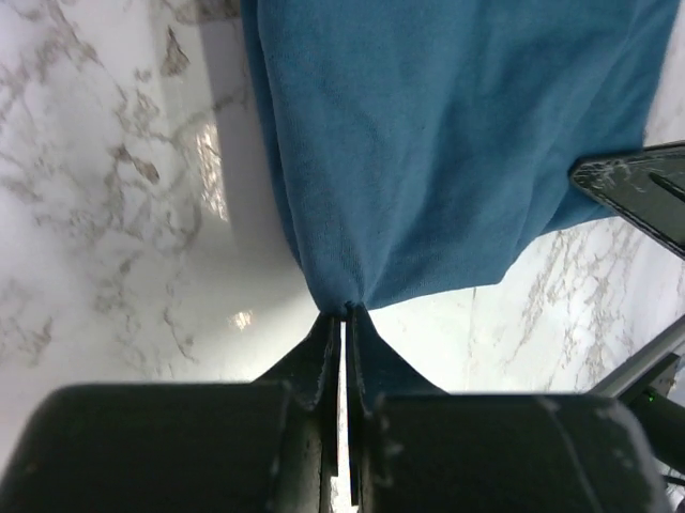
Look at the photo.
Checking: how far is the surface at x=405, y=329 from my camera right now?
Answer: 20.1 cm
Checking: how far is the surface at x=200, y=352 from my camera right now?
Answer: 14.3 cm
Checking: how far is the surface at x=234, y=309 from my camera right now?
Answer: 14.5 cm
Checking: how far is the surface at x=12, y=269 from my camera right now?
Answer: 10.5 cm
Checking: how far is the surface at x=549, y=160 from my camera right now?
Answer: 21.4 cm
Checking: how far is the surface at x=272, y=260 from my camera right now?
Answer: 14.7 cm
